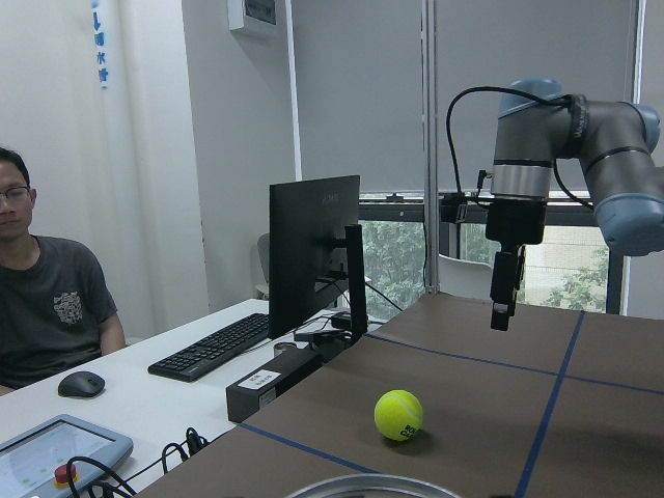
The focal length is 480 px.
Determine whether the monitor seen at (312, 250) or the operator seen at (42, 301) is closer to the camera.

monitor

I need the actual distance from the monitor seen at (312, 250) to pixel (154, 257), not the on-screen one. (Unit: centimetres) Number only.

165.7

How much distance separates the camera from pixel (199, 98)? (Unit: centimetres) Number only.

227.0

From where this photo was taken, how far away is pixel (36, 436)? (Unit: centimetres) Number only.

85.7

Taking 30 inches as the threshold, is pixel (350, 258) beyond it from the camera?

Yes.

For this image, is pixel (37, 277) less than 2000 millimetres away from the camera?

Yes.

